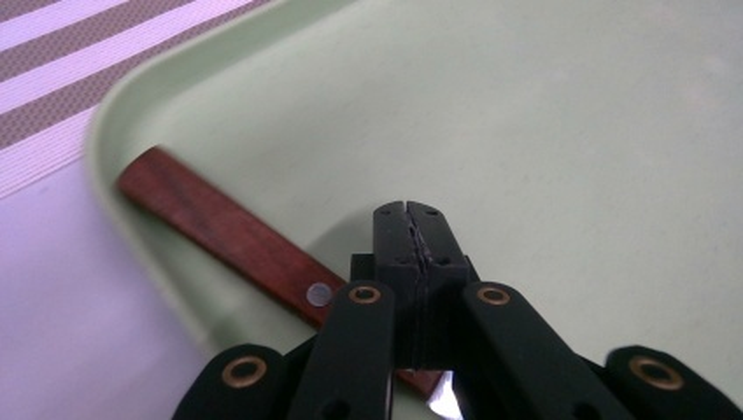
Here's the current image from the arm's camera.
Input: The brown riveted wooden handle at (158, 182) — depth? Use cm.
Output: 10.3 cm
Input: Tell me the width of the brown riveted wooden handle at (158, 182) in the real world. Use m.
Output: 0.015 m
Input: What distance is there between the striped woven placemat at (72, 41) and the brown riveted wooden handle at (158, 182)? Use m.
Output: 0.071 m
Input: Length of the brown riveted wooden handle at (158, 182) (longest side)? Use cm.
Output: 5.9 cm
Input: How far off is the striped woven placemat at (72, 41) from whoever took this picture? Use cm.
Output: 12.8 cm
